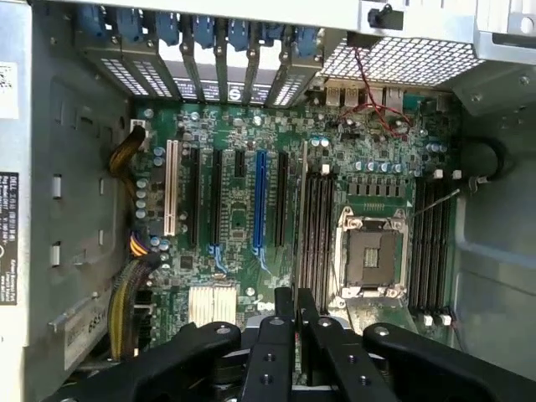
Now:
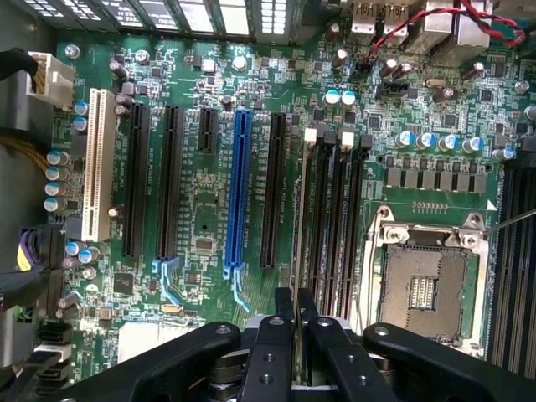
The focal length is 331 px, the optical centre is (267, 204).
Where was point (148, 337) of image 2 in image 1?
[205, 296]
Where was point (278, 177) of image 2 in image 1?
[284, 191]
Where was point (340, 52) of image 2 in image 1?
[319, 115]
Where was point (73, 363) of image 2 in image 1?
[154, 316]
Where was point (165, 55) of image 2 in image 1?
[209, 115]
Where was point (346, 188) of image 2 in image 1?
[324, 196]
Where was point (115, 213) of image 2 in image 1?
[183, 217]
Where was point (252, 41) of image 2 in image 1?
[264, 106]
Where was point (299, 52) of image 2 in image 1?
[293, 113]
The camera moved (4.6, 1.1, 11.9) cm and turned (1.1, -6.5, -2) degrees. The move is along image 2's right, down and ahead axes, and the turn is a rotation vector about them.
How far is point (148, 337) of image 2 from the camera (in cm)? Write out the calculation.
Same point in image 1: (205, 296)
Lens distortion: small
With the camera's turn undone = (205, 296) rotated by (-1.1, 6.5, 2) degrees = (240, 300)
Disparity in x = 240 - 148 = 92 px
Pixels from centre = 240 - 267 = -27 px
Depth = (focal length · move right - pixels from centre · move ahead) / disparity = (331 · 4.6 - (-27) · 11.9) / 92 = (1522.6 - (-321.3)) / 92 = 1843.9 / 92 = 20.0 cm
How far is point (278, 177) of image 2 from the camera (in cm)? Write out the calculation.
Same point in image 1: (284, 191)
Lens distortion: small
With the camera's turn undone = (284, 191) rotated by (-1.1, 6.5, 2) degrees = (322, 199)
Disparity in x = 322 - 278 = 44 px
Pixels from centre = 322 - 267 = 55 px
Depth = (focal length · move right - pixels from centre · move ahead) / disparity = (331 · 4.6 - 55 · 11.9) / 44 = (1522.6 - 654.5) / 44 = 868.1 / 44 = 19.7 cm
